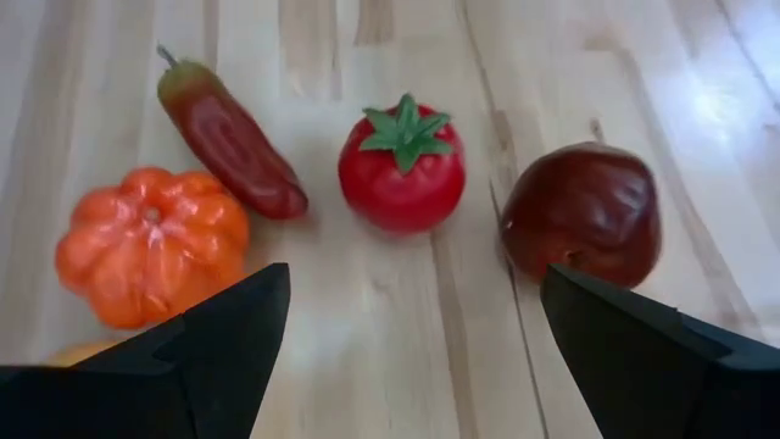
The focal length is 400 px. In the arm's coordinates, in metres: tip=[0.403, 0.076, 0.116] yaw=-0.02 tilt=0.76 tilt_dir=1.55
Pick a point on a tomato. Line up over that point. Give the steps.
Tomato: at (401, 167)
Where the gripper would land: (408, 335)
Gap right in the image ≈ -0.005 m
Gap up in the image ≈ 0.066 m
Image right, in the arm's axes = (cos(yaw), sin(yaw)) = (cos(-0.02), sin(-0.02)) = (1.000, -0.020)
Image up, in the arm's axes = (-sin(yaw), cos(yaw)) = (0.020, 1.000)
Move = gap right × image right + gap up × image up = -0.005 × (1.000, -0.020) + 0.066 × (0.020, 1.000) = (-0.004, 0.066) m
Goal = tip + move = (0.403, 0.076) + (-0.004, 0.066) = (0.399, 0.142) m
Length of the move = √((-0.004)² + 0.066²) = 0.066 m
Lined up to begin with (within 0.02 m)? 0.066 ≥ 0.02, so no
